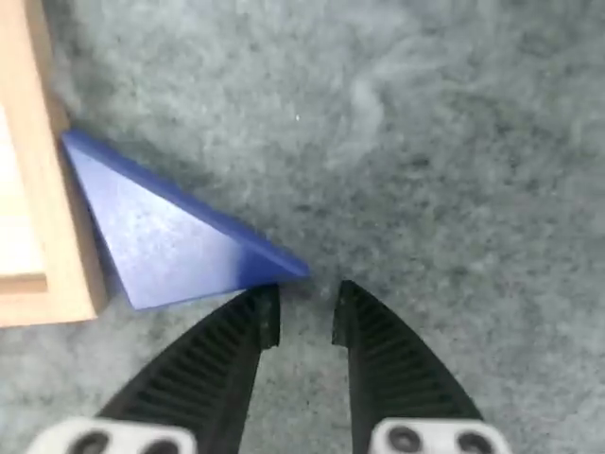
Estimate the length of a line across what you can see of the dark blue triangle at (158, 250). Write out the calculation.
Real size ≈ 3.1 cm
Endpoints: (130, 300), (191, 195)
Apparent size = √((191 - 130)² + (300 - 195)²) = 121 px
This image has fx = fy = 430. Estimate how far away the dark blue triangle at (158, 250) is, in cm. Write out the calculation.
Depth = focal length · real size / apparent size = 430 · 3.1 / 121 = 11.0 cm
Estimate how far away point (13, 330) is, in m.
0.124
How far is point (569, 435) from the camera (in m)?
0.135
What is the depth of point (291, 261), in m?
0.112
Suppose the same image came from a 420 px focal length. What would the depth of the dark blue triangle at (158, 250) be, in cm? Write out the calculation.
Depth = focal length · real size / apparent size = 420 · 3.1 / 121 = 10.8 cm
